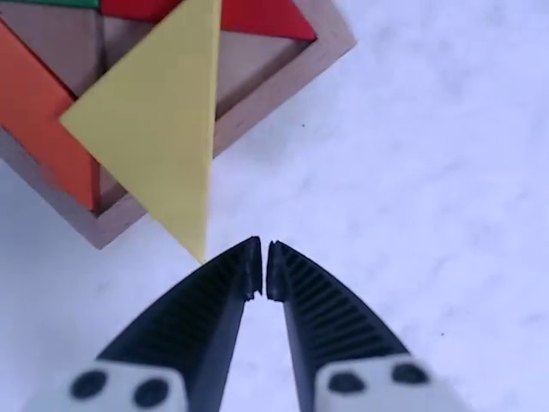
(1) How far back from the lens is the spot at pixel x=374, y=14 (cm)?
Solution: The camera is 13.5 cm from the spot at pixel x=374, y=14.
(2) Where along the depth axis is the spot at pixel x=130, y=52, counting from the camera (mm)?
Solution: It's 127 mm away.
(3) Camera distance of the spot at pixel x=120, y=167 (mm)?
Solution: 139 mm from the camera.
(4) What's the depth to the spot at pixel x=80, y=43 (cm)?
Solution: I'd say 13.3 cm.
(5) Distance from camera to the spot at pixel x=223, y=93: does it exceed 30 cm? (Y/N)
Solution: N
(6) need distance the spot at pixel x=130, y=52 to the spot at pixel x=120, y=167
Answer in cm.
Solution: My estimate is 3.9 cm.
